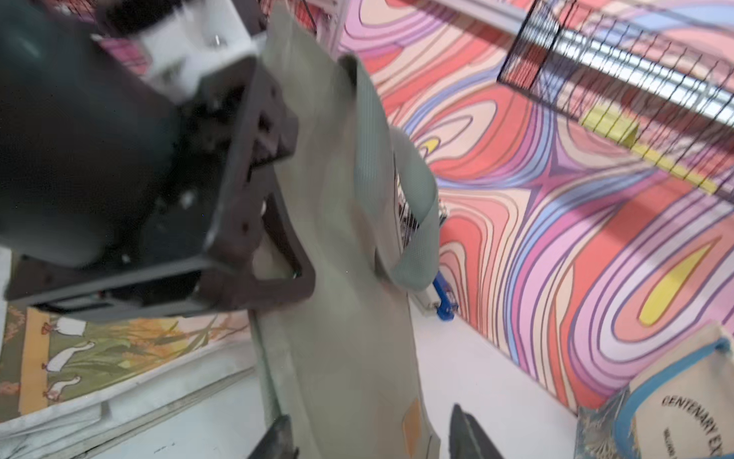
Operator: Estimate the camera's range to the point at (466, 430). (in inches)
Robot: 3.3 in or so.
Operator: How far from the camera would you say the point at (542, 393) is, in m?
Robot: Around 0.566 m.
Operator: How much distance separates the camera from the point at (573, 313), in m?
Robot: It's roughly 0.565 m from the lens.
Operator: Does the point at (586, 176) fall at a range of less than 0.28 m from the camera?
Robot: no
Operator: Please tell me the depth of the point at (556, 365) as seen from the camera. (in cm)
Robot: Roughly 59.2 cm from the viewpoint.
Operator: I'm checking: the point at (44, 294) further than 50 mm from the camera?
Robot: yes
